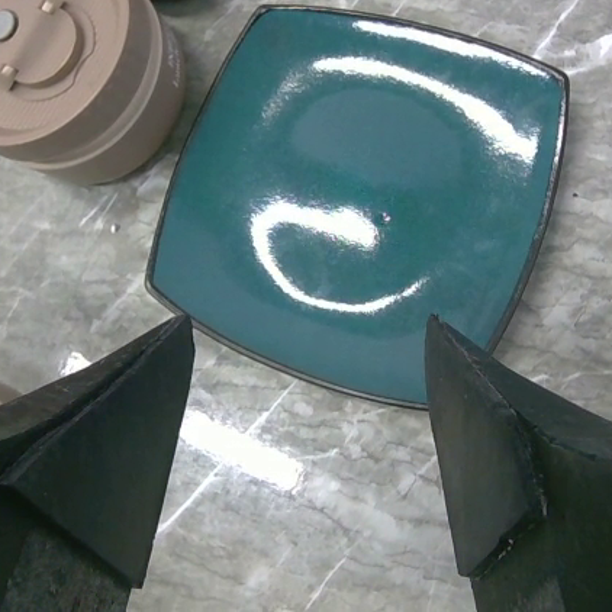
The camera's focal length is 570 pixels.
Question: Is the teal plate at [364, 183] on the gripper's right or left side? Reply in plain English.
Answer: Right, I think.

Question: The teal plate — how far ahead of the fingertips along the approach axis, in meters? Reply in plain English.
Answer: Around 0.133 m forward.

